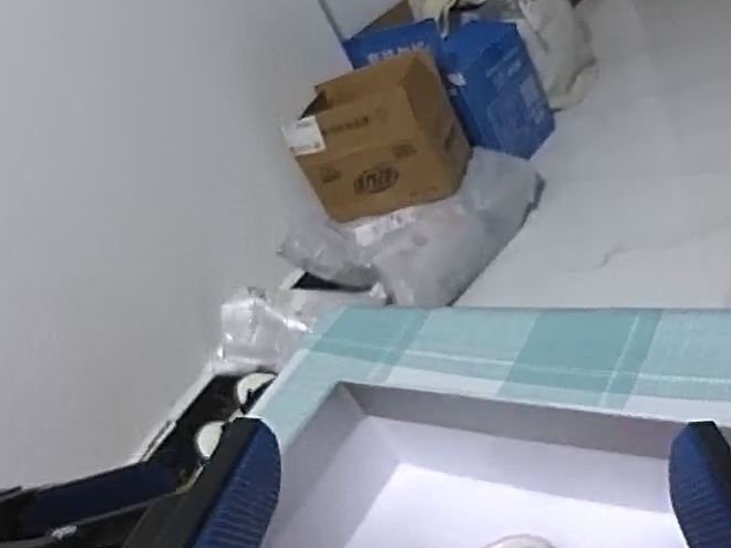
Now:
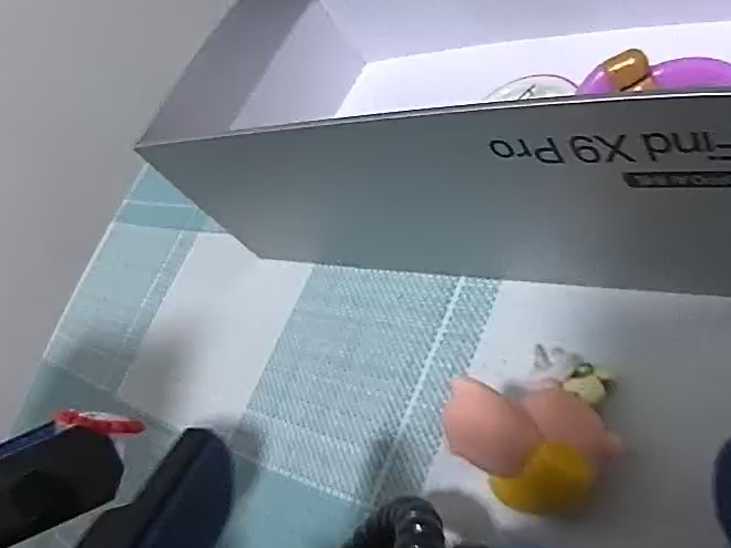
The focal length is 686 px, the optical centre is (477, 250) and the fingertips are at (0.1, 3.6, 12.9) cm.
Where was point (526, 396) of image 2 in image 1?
out of view
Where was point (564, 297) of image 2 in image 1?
out of view
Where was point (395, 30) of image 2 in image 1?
[427, 451]
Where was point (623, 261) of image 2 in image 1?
out of view
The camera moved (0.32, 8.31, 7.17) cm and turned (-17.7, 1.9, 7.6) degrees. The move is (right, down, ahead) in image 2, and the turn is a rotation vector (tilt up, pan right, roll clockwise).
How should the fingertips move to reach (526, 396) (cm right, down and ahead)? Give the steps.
Match in image 1: out of view, so can't triangulate
Estimated depth ≈ 13.7 cm
Right of the camera = (x − centre x) × depth / focal length = (526 − 477) × 13.7 / 686 = 1.0 cm
Down from the camera = (y − centre y) × depth / focal length = (396 − 250) × 13.7 / 686 = 2.9 cm
From the fingertips = (right, down, depth) − fingertips = (1.0, 2.9, 13.7) − (0.1, 3.6, 12.9) = (0.9, -0.7, 0.8) cm
Between the fingers? maybe
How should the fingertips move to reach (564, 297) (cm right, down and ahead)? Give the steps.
Match in image 1: out of view, so can't triangulate
Estimated depth ≈ 16.6 cm
Right of the camera = (x − centre x) × depth / focal length = (564 − 477) × 16.6 / 686 = 2.1 cm
Down from the camera = (y − centre y) × depth / focal length = (297 − 250) × 16.6 / 686 = 1.1 cm
From the fingertips = (right, down, depth) − fingertips = (2.1, 1.1, 16.6) − (0.1, 3.6, 12.9) = (2.0, -2.5, 3.7) cm
Between the fingers? no
